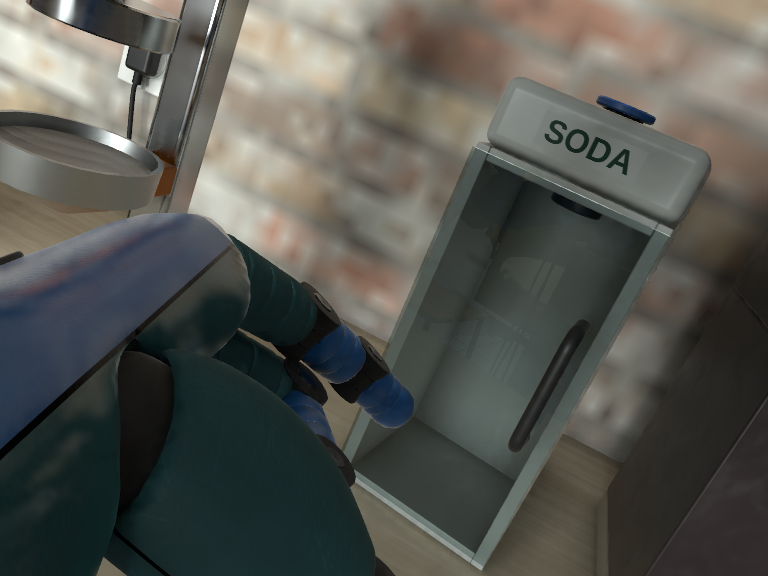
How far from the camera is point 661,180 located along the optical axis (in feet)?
1.335

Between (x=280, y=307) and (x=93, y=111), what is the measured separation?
0.850m

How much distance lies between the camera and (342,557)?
0.091 metres

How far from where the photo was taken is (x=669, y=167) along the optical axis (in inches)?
15.90

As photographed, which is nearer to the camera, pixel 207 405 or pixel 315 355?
pixel 207 405

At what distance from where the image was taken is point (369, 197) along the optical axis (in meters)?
0.789

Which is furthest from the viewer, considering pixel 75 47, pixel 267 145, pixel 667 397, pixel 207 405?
pixel 75 47

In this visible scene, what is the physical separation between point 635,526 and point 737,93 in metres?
0.427

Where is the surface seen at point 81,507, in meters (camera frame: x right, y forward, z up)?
(-0.031, 0.067, -0.022)

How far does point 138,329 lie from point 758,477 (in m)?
0.435

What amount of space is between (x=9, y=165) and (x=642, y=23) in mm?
583

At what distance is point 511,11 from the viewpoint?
0.695 m

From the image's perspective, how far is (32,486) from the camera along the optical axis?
0.200ft

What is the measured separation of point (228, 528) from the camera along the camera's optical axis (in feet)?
0.267

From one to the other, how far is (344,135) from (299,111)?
6.4 centimetres

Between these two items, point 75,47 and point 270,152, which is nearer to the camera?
point 270,152

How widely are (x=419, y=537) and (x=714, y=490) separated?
21.5cm

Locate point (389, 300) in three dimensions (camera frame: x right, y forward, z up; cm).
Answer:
(0.7, 81.0, -1.5)

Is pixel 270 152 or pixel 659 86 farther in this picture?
pixel 270 152

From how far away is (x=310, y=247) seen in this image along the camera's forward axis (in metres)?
0.828

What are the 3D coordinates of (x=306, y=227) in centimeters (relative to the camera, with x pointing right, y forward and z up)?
(-9.7, 82.4, 7.6)

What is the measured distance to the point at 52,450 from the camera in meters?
0.064

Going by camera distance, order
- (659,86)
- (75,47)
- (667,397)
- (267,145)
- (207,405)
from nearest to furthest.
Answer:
1. (207,405)
2. (667,397)
3. (659,86)
4. (267,145)
5. (75,47)
